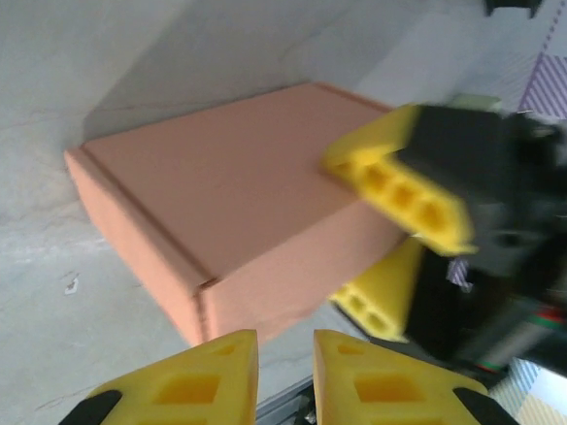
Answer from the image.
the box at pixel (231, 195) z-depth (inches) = 5.3
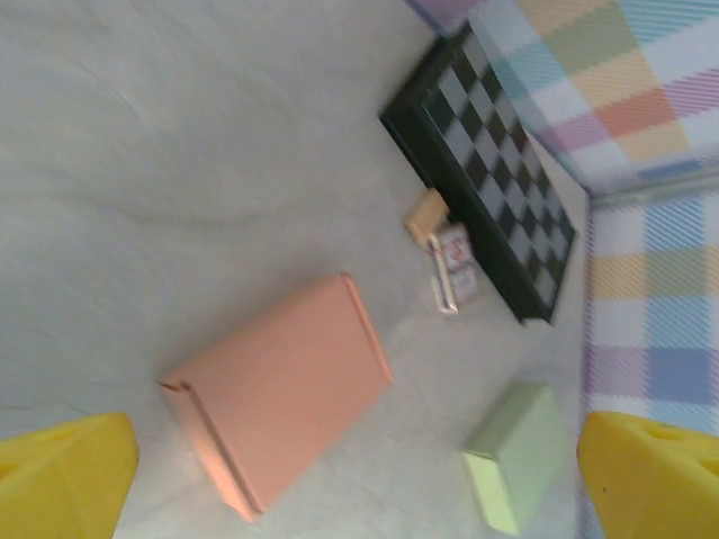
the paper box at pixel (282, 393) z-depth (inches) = 11.6
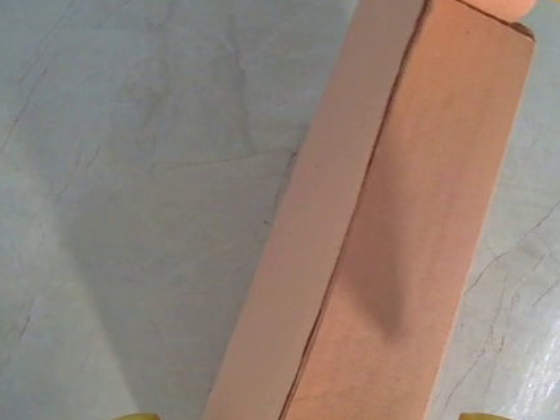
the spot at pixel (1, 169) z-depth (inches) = 8.6
